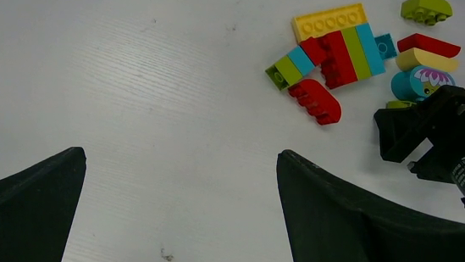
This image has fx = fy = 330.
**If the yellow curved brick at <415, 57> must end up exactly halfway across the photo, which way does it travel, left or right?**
left

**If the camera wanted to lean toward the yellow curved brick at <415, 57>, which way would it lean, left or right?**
right

